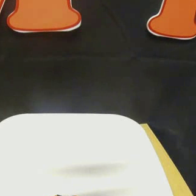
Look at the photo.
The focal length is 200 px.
1. I want the one farther from the camera, point x=180, y=128 or point x=82, y=49.
Point x=180, y=128.
2. For point x=98, y=4 and point x=47, y=98, whose distance to the camera is larger?
Point x=47, y=98.
3. please estimate depth for point x=40, y=11
Around 14.2 inches.
4. Could you estimate how far point x=104, y=54 is from the camera?
Around 19.1 inches.
5. Length of the straight line joining point x=82, y=49 and point x=98, y=4?
Around 5.1 inches.
6. Estimate depth: point x=172, y=145.
Around 30.9 inches.
7. how far away is point x=104, y=54 from point x=172, y=145
Around 21.8 inches.
